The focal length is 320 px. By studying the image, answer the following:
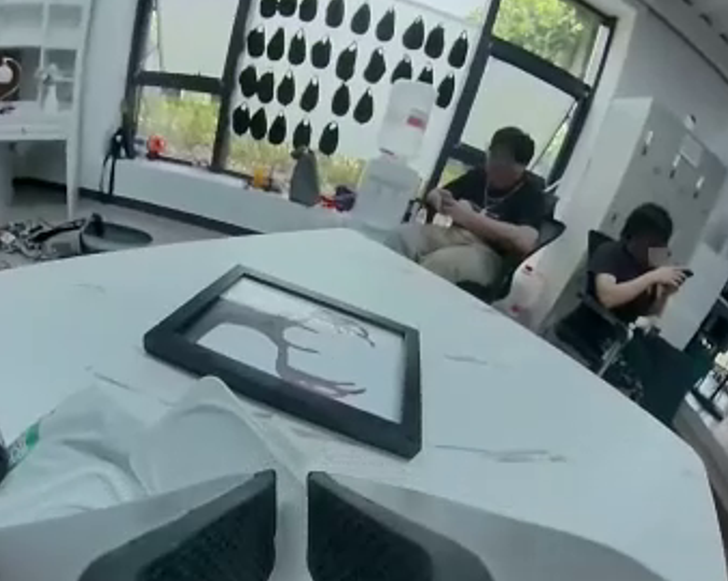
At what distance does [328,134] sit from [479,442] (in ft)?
8.301

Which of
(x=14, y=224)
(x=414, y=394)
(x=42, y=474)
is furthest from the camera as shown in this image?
(x=14, y=224)

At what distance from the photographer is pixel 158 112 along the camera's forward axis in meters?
2.235

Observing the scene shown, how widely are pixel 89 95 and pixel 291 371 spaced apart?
309.1 centimetres

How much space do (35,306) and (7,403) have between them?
10.7cm

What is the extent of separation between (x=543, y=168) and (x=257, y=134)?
228.4 centimetres

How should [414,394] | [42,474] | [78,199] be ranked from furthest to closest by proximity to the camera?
[78,199] → [414,394] → [42,474]

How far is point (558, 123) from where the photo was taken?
2.341m

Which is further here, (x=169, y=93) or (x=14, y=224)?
(x=169, y=93)

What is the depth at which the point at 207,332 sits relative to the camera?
0.233m

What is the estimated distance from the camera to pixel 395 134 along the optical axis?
1.887 metres

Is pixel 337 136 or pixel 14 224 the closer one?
pixel 14 224

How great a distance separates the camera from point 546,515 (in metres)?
0.199

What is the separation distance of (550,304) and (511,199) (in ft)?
3.075

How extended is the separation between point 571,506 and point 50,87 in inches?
121.45

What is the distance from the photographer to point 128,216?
6.977 feet

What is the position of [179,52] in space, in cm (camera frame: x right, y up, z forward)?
(-137.9, 197.5, 204.4)

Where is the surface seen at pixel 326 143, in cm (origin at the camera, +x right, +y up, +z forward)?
(-26.2, 114.4, 240.6)

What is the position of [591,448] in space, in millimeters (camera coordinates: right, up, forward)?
(239, -153, 287)

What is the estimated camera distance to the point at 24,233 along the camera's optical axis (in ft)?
4.311

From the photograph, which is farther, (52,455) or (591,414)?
(591,414)

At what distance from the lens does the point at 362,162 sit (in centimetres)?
248.0

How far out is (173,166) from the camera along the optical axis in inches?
88.84
